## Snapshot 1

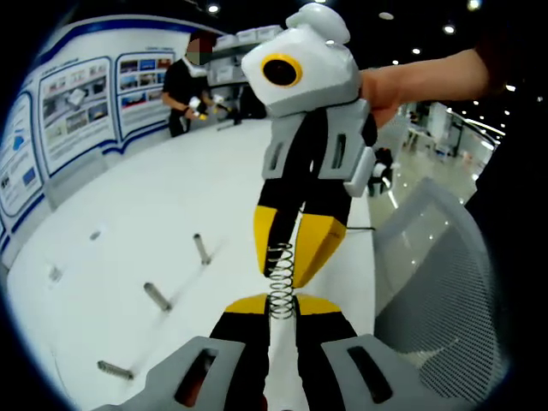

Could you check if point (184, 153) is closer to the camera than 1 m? yes
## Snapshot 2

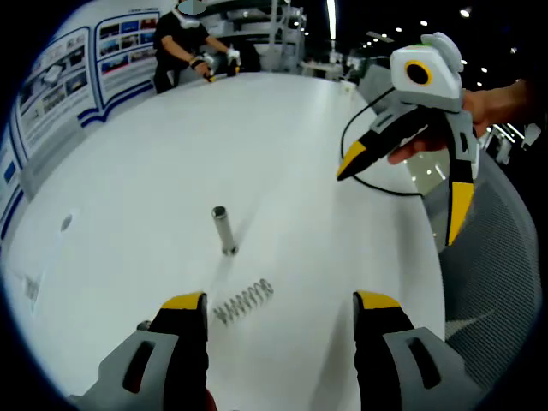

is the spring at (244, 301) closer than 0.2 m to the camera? yes
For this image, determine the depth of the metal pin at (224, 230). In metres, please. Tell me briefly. 0.140 m from the camera.
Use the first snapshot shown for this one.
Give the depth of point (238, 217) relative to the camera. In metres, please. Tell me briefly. Looks like 0.369 m.
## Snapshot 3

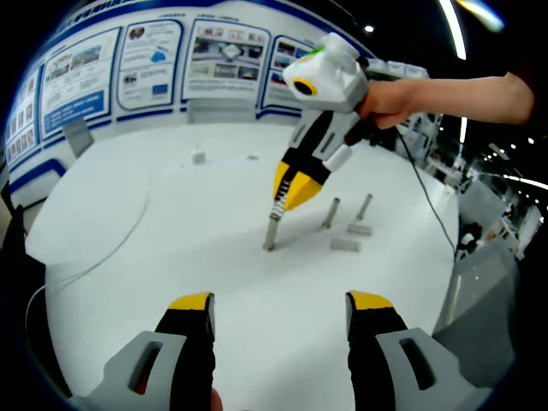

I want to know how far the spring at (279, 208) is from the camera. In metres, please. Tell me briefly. Maybe 0.216 m.
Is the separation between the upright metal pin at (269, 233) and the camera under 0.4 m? yes
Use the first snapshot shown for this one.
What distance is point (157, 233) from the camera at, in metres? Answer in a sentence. The camera is 0.314 m from point (157, 233).
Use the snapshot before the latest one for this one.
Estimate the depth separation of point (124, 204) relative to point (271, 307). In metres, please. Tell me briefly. 0.061 m farther.
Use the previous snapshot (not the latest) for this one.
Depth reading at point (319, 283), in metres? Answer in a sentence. The camera is 0.156 m from point (319, 283).
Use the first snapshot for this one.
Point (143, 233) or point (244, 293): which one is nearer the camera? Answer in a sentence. The nearer one is point (244, 293).
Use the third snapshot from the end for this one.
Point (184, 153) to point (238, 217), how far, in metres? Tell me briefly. Estimated: 0.582 m.
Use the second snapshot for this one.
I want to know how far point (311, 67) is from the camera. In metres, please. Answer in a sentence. I'd say 4.076 m.
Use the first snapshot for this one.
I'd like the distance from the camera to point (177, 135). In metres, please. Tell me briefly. Approximately 1.268 m.
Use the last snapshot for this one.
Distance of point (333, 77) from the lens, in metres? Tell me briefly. Roughly 0.130 m from the viewpoint.
